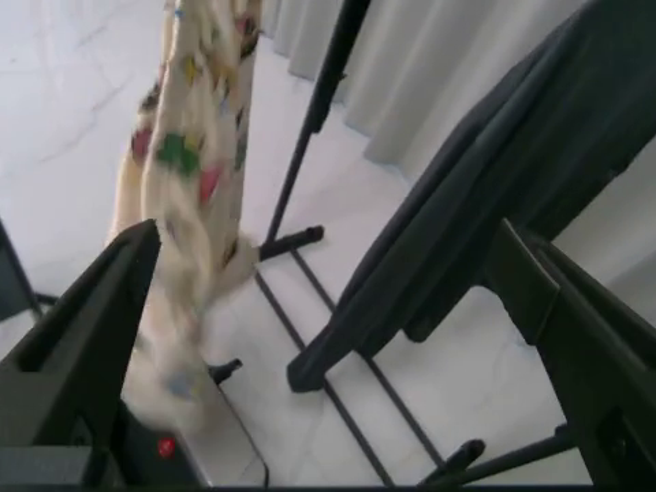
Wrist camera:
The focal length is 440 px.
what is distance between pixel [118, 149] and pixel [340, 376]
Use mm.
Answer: The actual distance between pixel [118, 149] and pixel [340, 376] is close to 954mm.
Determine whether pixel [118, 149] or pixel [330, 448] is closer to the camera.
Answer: Of pixel [118, 149] and pixel [330, 448], the shallower in depth is pixel [330, 448].
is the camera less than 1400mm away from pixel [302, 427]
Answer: Yes.
